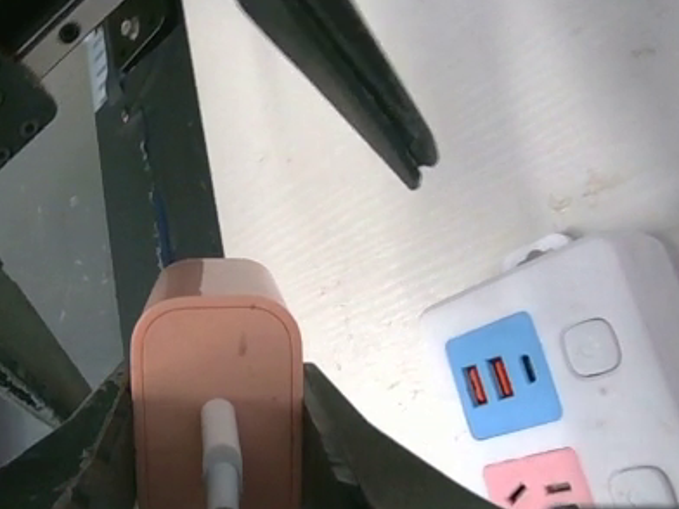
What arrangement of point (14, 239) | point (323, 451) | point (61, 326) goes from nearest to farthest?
point (323, 451)
point (61, 326)
point (14, 239)

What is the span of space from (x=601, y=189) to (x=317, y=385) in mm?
155

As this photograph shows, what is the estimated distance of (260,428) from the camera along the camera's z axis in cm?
11.6

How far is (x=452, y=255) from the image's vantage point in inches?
11.34

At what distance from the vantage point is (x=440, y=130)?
0.294m

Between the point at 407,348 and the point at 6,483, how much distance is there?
23.2 centimetres

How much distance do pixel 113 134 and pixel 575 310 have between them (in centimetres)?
35.7

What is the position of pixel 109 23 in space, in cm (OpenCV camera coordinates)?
(-15.3, -15.4, 48.8)

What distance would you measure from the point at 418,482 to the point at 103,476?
0.120 ft

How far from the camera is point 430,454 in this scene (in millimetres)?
293

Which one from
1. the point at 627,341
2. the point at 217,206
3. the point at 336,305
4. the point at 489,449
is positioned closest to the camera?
the point at 627,341

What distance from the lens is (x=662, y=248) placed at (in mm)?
227

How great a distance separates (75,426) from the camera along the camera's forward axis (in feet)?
0.329

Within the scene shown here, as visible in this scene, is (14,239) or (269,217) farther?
(14,239)

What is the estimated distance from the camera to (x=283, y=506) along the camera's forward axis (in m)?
0.118

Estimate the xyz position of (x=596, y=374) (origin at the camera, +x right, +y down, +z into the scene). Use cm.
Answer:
(7.0, 3.3, 21.7)

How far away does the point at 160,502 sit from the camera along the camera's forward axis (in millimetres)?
114

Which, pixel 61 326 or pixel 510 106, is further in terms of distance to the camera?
pixel 61 326

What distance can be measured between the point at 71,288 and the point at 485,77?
37.2 centimetres

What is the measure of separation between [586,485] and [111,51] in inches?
15.90

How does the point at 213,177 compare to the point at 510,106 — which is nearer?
the point at 510,106

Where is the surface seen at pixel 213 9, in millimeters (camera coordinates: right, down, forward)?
(-69, -133, 407)

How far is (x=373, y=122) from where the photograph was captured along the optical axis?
5.54 inches
